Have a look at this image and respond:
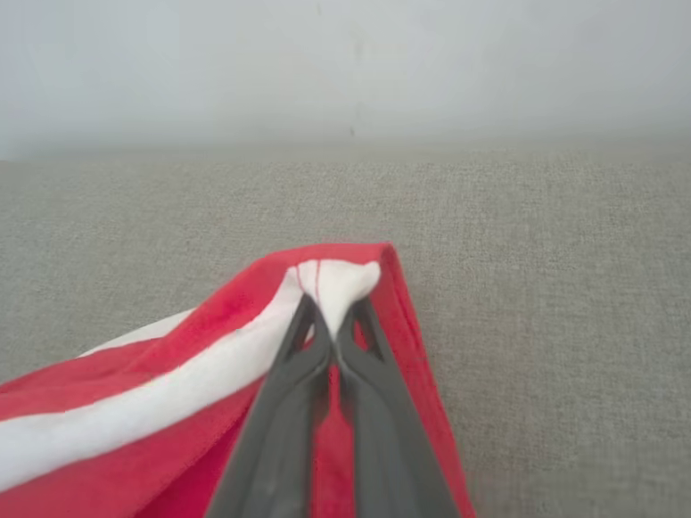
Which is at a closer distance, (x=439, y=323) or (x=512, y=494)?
(x=512, y=494)

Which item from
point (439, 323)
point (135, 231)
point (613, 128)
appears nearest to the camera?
point (439, 323)

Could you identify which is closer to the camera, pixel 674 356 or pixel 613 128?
pixel 674 356

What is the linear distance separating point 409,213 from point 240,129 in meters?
0.27

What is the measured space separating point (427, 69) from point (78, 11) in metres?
0.32

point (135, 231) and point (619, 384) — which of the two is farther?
point (135, 231)

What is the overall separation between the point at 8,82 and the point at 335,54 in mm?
384

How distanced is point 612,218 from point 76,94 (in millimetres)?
526

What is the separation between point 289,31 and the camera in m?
0.36

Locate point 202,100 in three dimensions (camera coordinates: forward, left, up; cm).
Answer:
(44.4, 14.5, 16.2)

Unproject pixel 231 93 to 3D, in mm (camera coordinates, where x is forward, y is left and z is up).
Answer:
(431, 112, 164)

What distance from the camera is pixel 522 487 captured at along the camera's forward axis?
6.99 inches

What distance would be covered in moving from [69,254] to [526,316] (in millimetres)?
283

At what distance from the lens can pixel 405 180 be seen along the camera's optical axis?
0.979ft

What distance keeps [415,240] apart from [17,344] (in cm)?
23.9

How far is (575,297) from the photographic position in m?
0.23

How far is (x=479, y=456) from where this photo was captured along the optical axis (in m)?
0.19

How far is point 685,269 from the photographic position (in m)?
0.23

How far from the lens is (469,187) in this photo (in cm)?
28.7

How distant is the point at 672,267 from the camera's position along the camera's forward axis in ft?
0.75

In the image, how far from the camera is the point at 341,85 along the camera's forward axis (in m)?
0.40

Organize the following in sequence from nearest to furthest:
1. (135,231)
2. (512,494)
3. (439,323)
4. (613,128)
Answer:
(512,494), (439,323), (135,231), (613,128)

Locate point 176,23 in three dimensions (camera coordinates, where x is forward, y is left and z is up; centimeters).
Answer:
(37.7, 14.7, 20.6)
